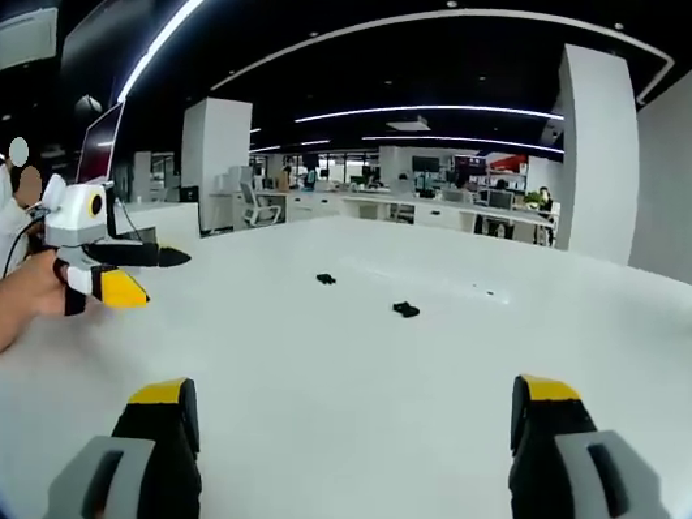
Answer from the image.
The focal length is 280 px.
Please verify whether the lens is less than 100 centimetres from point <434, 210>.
No.

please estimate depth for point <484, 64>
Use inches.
98.5 inches.

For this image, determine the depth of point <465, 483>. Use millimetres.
103 millimetres.

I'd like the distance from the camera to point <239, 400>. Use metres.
0.168 metres.

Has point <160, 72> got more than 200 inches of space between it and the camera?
No.

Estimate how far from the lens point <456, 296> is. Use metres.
0.358 metres.

